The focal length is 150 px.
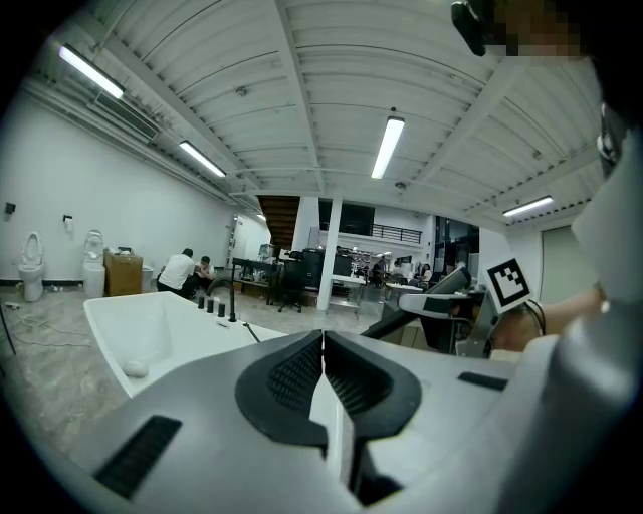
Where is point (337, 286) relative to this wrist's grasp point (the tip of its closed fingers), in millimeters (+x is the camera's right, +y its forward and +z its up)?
(399, 3731, -724)

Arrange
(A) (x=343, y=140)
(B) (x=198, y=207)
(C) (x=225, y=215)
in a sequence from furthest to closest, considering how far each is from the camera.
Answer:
(C) (x=225, y=215), (B) (x=198, y=207), (A) (x=343, y=140)

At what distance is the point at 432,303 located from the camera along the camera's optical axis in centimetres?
18.0

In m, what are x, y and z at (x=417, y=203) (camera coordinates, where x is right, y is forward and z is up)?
(2.435, 3.358, 1.351)

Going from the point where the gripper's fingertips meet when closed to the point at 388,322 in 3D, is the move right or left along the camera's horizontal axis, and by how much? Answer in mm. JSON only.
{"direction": "right", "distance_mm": 111}

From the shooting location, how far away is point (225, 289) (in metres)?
3.548

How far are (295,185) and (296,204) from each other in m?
0.796

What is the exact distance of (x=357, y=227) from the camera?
623.9 centimetres

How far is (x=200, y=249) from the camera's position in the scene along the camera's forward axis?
3873 millimetres

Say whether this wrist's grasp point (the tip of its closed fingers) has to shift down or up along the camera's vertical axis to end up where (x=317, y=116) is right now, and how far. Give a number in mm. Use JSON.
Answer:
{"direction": "up", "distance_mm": 1980}

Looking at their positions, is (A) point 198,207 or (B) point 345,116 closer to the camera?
(B) point 345,116

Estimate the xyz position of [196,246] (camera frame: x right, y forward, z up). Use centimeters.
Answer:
(-363.9, 369.9, 29.3)

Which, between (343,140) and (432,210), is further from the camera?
(432,210)

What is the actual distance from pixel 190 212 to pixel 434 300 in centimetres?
505.0

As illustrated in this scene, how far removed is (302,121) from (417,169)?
2175mm

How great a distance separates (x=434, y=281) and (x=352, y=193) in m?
3.619

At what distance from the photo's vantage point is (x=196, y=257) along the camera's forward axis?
3.750m

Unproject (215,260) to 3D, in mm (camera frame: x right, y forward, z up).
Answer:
(-3588, 4555, -138)

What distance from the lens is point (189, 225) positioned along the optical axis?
3.355 m

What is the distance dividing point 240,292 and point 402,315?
13.411ft

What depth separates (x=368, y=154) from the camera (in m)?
2.283

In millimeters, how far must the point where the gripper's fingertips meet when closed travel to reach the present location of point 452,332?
201

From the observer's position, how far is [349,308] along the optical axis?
3742 millimetres

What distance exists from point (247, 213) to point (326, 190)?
11.037 ft

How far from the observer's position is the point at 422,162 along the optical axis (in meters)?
2.110

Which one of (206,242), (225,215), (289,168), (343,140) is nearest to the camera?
(343,140)

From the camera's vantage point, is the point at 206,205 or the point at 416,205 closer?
the point at 416,205
